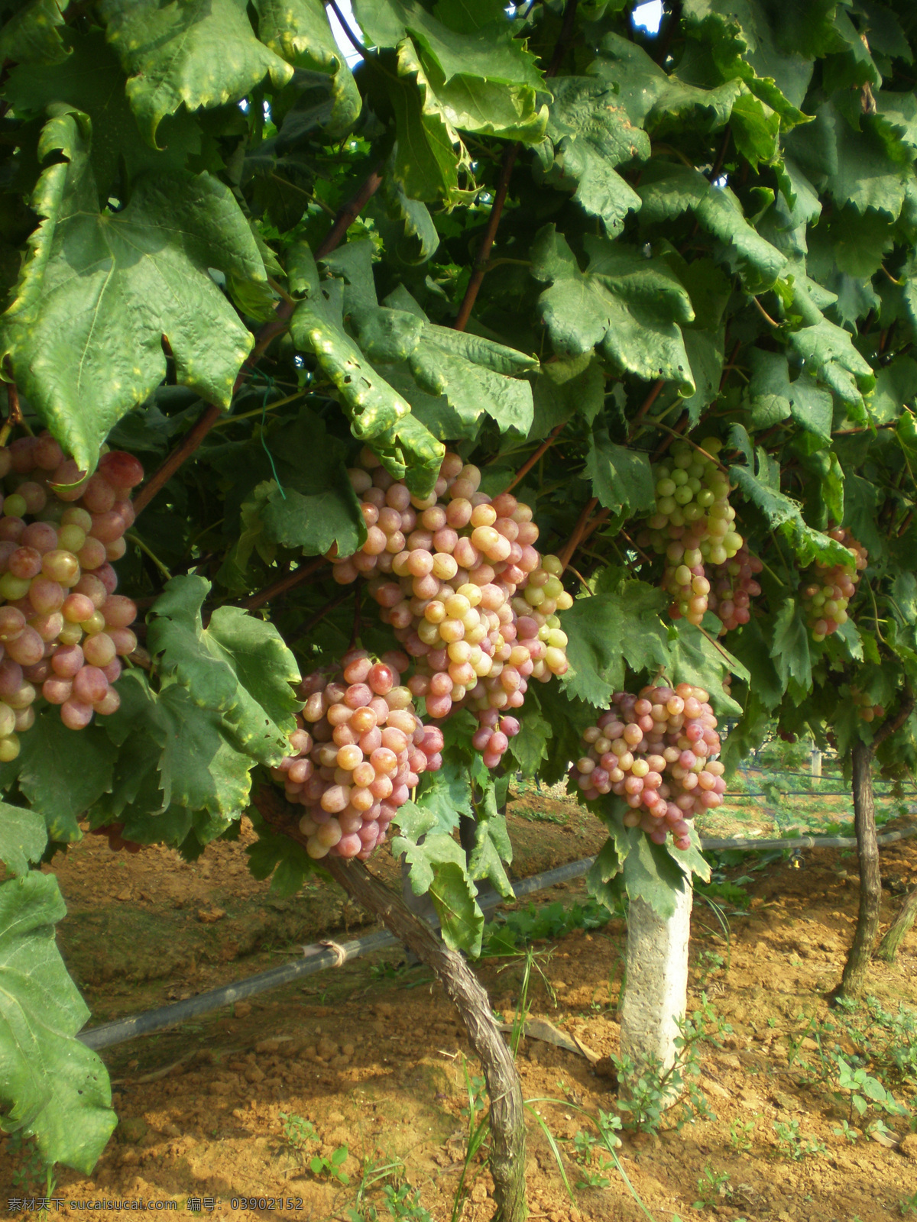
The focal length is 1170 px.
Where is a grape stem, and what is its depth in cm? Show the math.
Location: (258, 348)
Edge pixels: (138, 512), (380, 168)
Size in the image = √((380 - 138)² + (512 - 168)²) = 421 px
True size ≈ 30.7 cm
Depth = focal length · true size / size in the image = 1170 · 30.7 / 421 = 85.3 cm
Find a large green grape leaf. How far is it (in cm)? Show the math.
Location: (225, 667)
Edge pixels: (164, 592), (284, 751)
Size in the image = √((284 - 164)² + (751 - 592)²) = 199 px
True size ≈ 14.0 cm
Depth = focal length · true size / size in the image = 1170 · 14.0 / 199 = 82.3 cm
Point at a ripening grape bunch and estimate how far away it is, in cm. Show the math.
Location: (461, 594)
Edge pixels: (368, 450), (517, 731)
Size in the image = √((517 - 368)² + (731 - 450)²) = 318 px
True size ≈ 26.5 cm
Depth = focal length · true size / size in the image = 1170 · 26.5 / 318 = 97.5 cm
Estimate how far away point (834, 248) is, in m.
1.248
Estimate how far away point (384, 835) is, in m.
0.993
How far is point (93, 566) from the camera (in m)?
0.776
